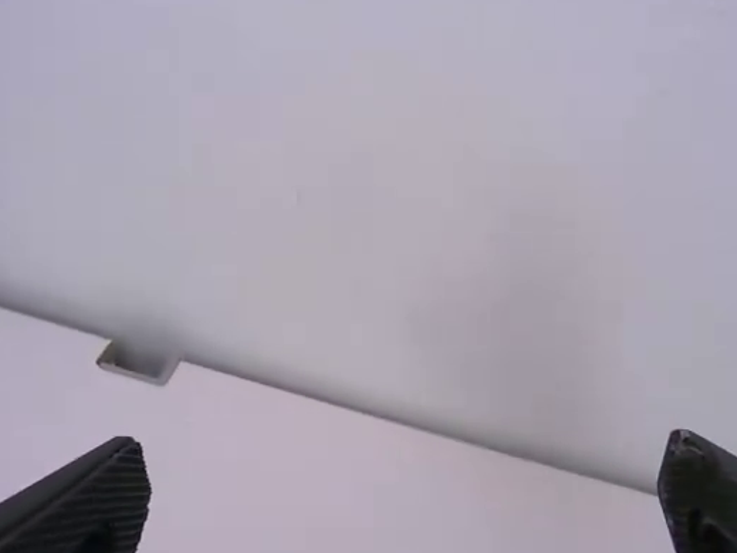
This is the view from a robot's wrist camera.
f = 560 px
**Question:** Give me the depth of the spot at 697,260. Use cm.
**Answer:** The camera sees the spot at 697,260 at a depth of 37.1cm.

**Question:** Tell me the distance from the viewpoint to the spot at 9,4. Use cm.
**Answer:** In this image, the depth of the spot at 9,4 is roughly 36.8cm.

**Question:** I'd like the distance from the camera to the spot at 629,408. Use cm.
**Answer:** Seen from the camera, the spot at 629,408 lies at a depth of 47.2cm.

**Question:** the spot at 3,269 vs the spot at 68,50, which is further away
**Answer:** Out of the spot at 3,269 and the spot at 68,50, the one further from the camera is the spot at 3,269.

**Question:** How distant is the spot at 3,269 from the spot at 629,408? Use cm.
**Answer:** The 3D distance between the spot at 629,408 and the spot at 3,269 comes to 58.1cm.

**Question:** Is the spot at 382,81 more than 80cm from where the picture was taken?
**Answer:** no

**Question:** What is the depth value of the spot at 696,529? Use cm.
**Answer:** The spot at 696,529 lies at roughly 8.2cm from the camera.

